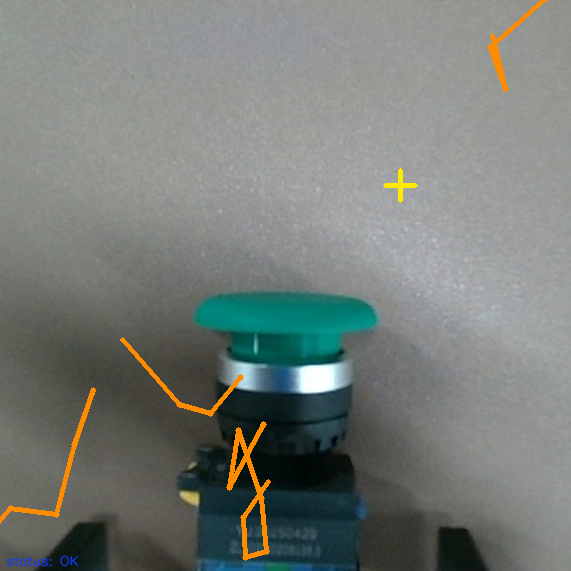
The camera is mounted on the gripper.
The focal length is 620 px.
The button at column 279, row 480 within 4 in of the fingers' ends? yes
